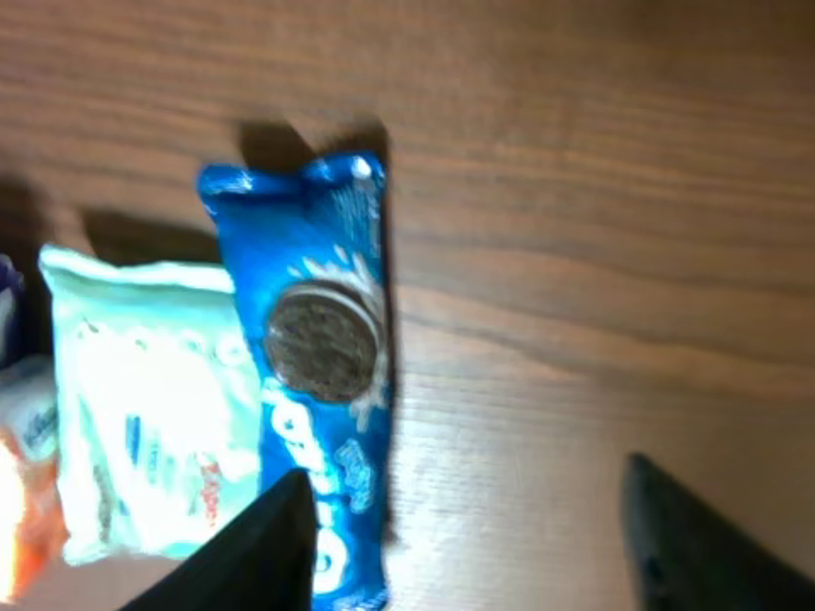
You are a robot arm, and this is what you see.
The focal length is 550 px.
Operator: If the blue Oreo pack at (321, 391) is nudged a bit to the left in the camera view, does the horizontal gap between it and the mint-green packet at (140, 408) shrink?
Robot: yes
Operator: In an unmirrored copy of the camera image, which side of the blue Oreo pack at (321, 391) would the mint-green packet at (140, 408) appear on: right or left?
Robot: left
